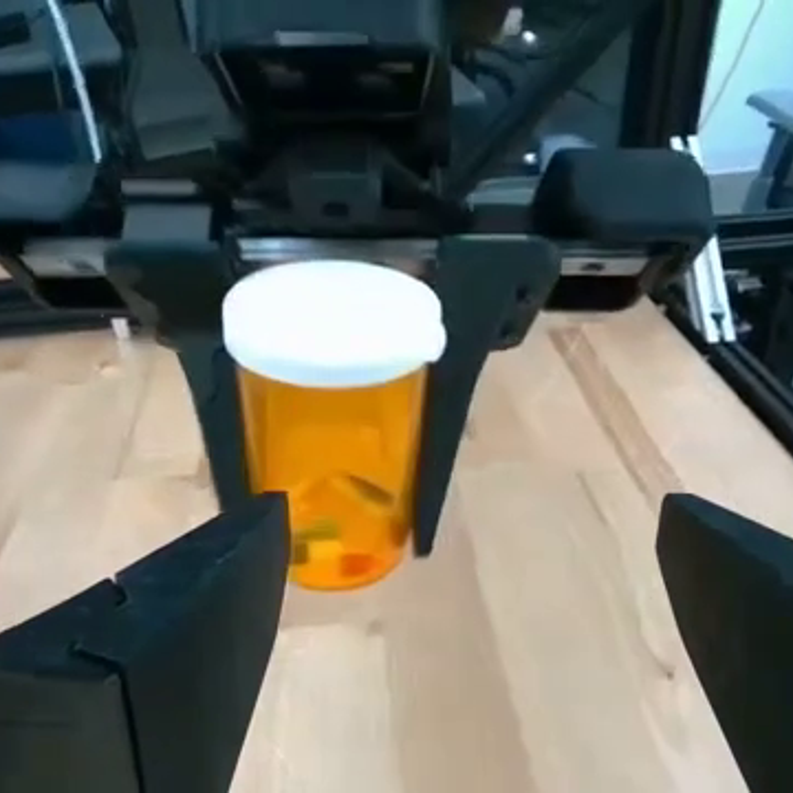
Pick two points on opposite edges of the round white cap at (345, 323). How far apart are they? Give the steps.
True span ≈ 4.5 cm
Endpoints: (223, 323), (441, 323)
Span in pixels = 441 - 223 = 218 px
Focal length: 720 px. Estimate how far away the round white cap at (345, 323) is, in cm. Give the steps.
Distance from the camera = focal length × true span / span in pixels = 720 × 4.5 / 218 = 14.9 cm
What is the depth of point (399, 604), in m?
0.318
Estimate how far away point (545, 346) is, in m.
0.497
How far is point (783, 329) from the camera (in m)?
0.600
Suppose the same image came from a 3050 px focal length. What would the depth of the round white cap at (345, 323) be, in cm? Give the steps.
Distance from the camera = focal length × true span / span in pixels = 3050 × 4.5 / 218 = 63.0 cm
